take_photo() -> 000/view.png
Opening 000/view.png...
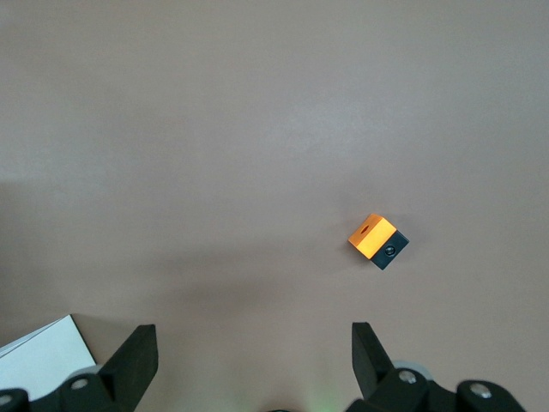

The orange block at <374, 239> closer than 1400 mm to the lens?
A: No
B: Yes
B
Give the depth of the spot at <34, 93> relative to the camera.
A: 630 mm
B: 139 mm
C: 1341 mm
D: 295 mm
A
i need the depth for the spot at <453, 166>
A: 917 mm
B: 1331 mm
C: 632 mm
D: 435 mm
C
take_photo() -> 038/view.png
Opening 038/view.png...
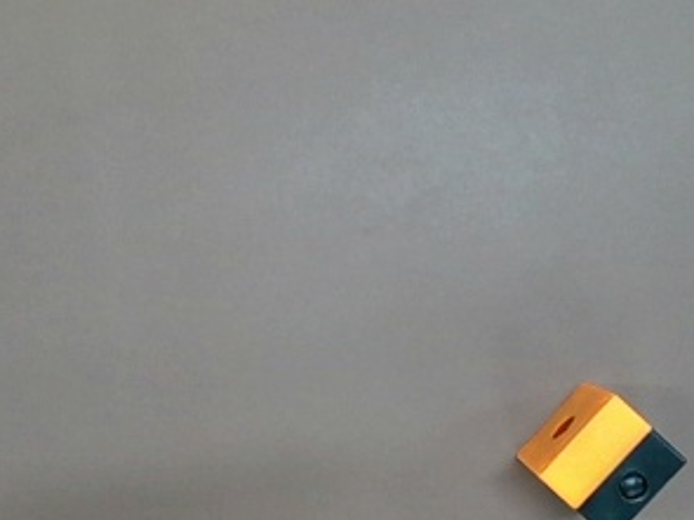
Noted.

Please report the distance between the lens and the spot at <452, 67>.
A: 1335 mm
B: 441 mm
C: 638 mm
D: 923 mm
C
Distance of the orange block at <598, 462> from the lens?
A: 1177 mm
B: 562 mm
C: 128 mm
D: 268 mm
B
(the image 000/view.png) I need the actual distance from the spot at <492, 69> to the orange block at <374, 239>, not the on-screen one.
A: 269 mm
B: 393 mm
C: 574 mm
B
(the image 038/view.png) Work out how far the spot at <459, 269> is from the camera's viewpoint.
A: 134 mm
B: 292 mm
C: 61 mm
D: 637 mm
D
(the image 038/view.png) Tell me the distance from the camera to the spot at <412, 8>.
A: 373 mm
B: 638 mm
B
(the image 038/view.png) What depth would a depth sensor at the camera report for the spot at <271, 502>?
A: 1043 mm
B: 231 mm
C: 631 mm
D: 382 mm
C
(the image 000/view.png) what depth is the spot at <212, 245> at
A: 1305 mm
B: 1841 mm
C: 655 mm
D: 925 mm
C
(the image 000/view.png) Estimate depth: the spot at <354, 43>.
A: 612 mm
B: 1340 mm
A
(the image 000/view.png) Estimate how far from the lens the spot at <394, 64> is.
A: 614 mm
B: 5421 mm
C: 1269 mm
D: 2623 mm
A
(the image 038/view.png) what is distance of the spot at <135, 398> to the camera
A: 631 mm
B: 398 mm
A
